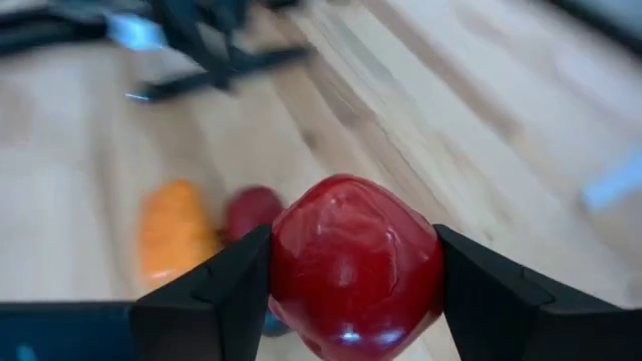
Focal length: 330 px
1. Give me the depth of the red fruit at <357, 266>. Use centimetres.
Approximately 8.5 centimetres.
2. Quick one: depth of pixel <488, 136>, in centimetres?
Close to 32.3 centimetres.
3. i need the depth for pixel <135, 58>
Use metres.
About 0.395 metres.
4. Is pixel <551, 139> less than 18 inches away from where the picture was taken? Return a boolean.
True
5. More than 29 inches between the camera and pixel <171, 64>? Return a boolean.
False
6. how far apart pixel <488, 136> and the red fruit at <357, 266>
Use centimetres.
Estimated: 29.2 centimetres.
